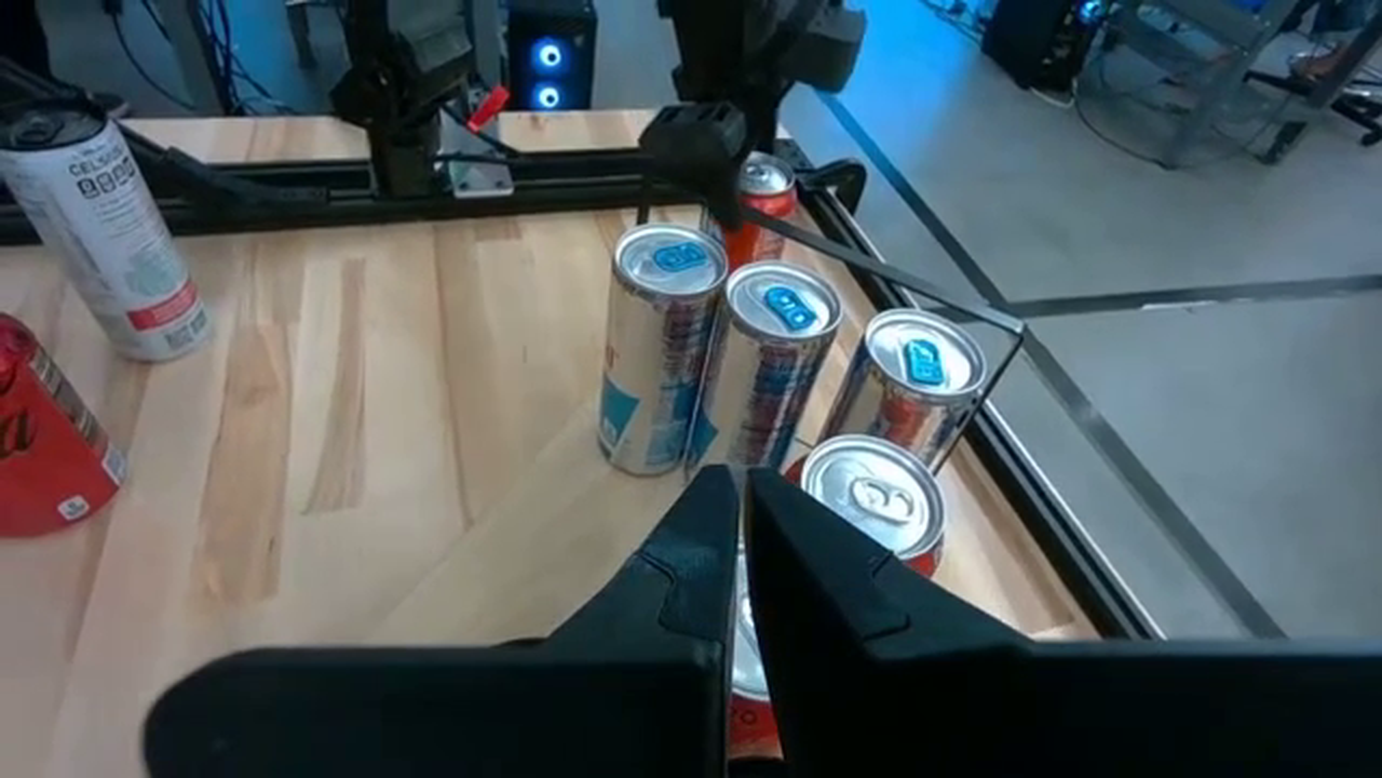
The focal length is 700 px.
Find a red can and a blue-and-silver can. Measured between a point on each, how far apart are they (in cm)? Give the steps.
Red can: at (59, 457), depth ≈ 34.7 cm
Blue-and-silver can: at (670, 258), depth ≈ 31.8 cm
Gap across the image ≈ 32.0 cm
Depth gap = 34.7 − 31.8 = 2.9 cm
Straight-line distance = √(gap across the image² + depth gap²) = √(32.0² + 2.9²) = 32.1 cm
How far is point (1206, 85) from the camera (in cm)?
280.5
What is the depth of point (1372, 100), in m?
3.34
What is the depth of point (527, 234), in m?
0.61
